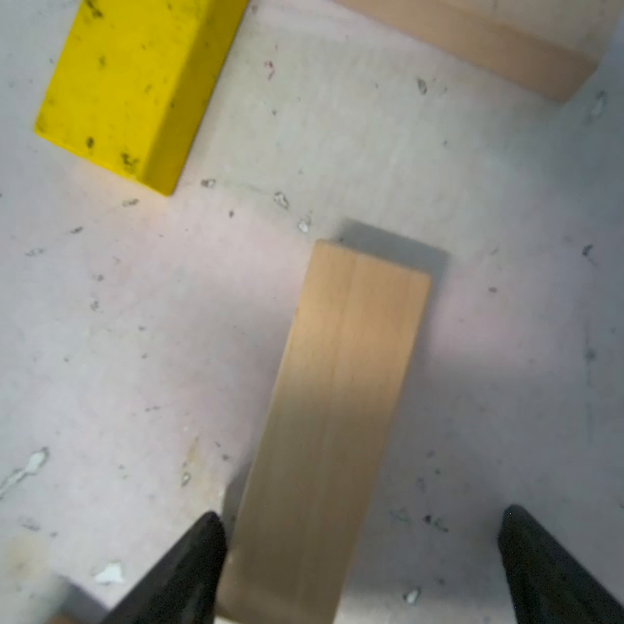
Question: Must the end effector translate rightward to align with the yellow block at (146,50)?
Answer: No.

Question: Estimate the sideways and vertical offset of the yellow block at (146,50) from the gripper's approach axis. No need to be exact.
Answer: 5 centimetres to the left, then 11 centimetres up.

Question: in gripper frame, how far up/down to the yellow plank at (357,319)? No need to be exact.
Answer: 5 centimetres up.

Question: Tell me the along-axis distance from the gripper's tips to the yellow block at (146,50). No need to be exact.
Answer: 4 centimetres.

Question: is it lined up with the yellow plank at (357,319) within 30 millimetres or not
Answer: No.

